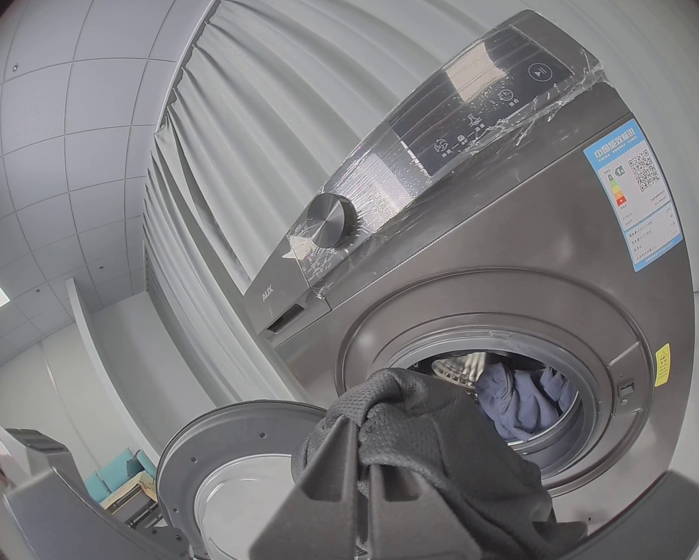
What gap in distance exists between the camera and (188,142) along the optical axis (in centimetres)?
125.2

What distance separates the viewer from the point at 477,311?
0.20 m

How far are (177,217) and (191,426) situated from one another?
5.334ft

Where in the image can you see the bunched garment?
[451,448]

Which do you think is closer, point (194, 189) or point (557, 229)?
point (557, 229)

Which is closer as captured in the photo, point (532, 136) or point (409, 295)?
point (532, 136)

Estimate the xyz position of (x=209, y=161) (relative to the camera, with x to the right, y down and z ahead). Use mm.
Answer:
(-861, -741, 1170)

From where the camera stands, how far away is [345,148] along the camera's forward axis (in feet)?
2.53

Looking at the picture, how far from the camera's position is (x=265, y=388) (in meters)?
1.41

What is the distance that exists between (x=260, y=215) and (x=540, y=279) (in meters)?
1.15

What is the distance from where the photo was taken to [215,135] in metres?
1.09

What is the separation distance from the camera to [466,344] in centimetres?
21.2

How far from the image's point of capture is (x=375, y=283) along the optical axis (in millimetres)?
243

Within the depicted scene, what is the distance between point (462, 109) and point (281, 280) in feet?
0.97

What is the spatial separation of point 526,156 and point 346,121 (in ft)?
2.81

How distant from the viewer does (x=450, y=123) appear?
0.15m

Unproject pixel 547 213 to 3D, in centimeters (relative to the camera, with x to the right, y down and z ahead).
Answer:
(15.5, -5.5, 13.6)

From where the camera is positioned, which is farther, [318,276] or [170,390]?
[170,390]
